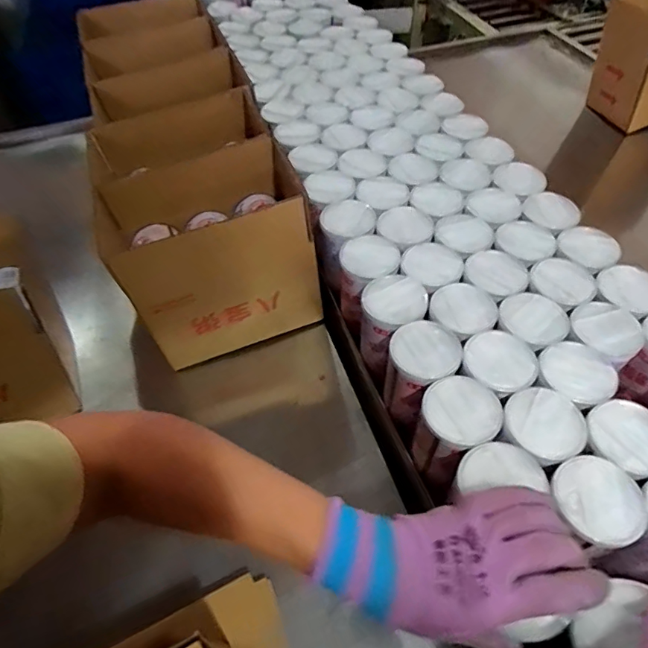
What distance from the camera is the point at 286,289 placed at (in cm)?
55.7

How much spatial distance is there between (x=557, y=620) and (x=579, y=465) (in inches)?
4.43

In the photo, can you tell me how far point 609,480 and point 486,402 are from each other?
0.103 metres

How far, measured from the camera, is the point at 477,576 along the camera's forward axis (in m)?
0.283

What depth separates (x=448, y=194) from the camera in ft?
1.885

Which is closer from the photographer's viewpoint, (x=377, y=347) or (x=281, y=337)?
(x=377, y=347)

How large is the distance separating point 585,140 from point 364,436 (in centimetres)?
79.7

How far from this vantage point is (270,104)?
69.4 centimetres

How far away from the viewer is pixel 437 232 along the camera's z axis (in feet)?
1.747

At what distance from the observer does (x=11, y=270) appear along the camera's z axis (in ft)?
1.665

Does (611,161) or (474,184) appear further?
(611,161)

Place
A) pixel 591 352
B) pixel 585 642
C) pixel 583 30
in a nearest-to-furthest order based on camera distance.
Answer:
pixel 585 642
pixel 591 352
pixel 583 30

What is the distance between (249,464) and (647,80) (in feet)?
2.984

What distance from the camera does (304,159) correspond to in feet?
2.014

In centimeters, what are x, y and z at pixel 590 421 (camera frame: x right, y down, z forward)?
(21.9, 8.0, 39.3)

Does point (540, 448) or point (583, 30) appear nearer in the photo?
point (540, 448)

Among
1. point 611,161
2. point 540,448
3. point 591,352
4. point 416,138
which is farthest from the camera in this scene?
point 611,161

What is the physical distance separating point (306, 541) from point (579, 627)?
0.177m

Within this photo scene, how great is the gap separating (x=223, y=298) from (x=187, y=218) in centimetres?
11.5

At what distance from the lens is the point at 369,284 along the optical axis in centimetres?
48.3

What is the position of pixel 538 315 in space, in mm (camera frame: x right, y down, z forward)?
(206, -8, 460)

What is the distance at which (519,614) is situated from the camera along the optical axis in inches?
10.84

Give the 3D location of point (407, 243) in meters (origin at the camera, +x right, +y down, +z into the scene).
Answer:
(0.091, -0.088, 0.523)
